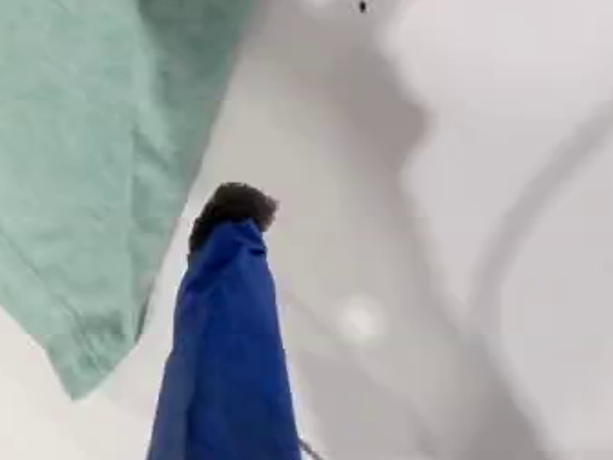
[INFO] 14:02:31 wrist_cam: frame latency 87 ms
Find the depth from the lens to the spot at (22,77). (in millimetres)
around 275 mm
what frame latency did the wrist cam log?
87 ms
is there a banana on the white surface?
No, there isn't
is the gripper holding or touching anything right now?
It doesn't appear to be holding anything; the dark tip looks empty over the white surface.
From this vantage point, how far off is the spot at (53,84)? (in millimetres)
around 272 mm
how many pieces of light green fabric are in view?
Just one
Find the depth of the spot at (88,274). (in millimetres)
around 291 mm
